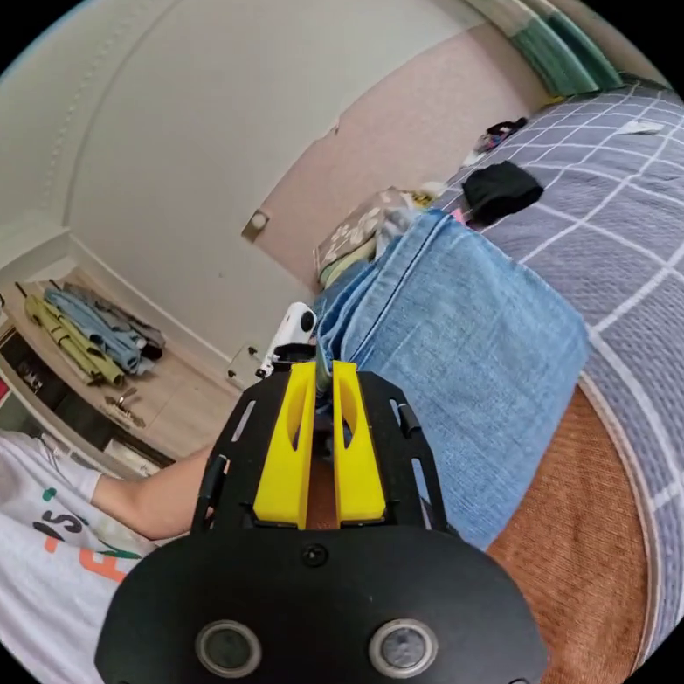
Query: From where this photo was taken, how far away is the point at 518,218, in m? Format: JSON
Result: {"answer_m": 0.50}
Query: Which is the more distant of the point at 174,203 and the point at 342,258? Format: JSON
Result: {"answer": "point at 174,203"}
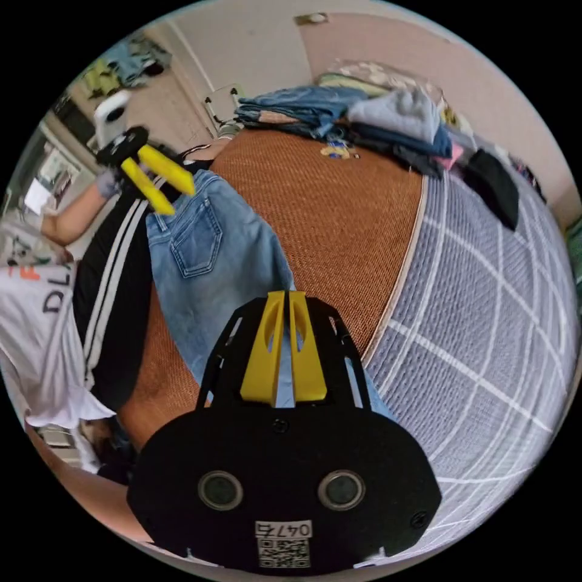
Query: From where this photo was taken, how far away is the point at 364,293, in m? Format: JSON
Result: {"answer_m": 0.28}
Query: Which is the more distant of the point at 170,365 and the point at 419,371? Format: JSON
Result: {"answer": "point at 170,365"}
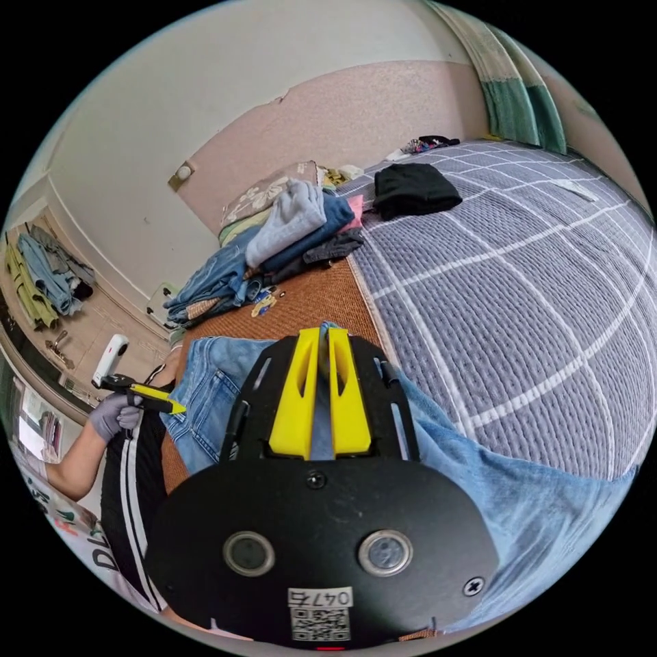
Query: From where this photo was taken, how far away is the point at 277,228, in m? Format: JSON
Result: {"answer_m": 0.45}
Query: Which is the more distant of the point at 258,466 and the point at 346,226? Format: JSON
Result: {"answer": "point at 346,226"}
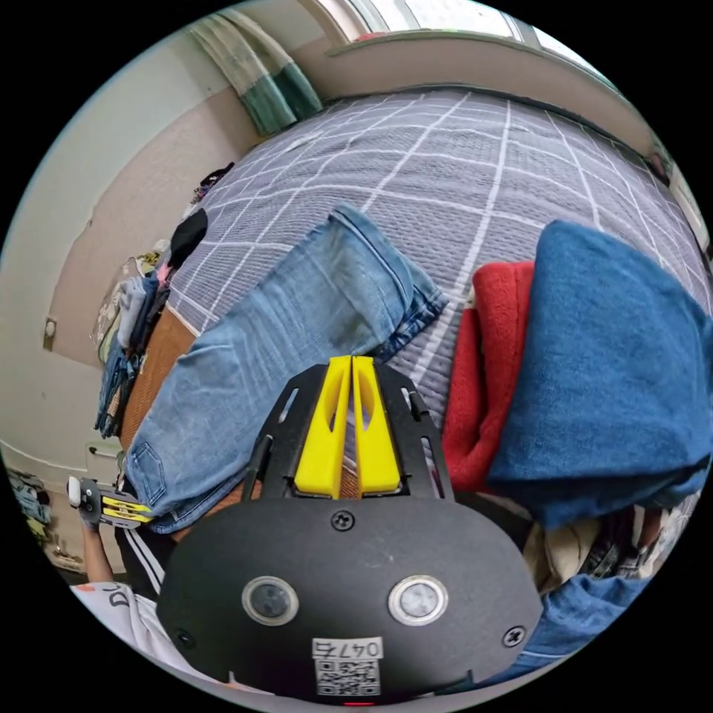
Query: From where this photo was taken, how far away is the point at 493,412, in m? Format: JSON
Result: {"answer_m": 0.16}
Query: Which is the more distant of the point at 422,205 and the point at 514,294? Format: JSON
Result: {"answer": "point at 422,205"}
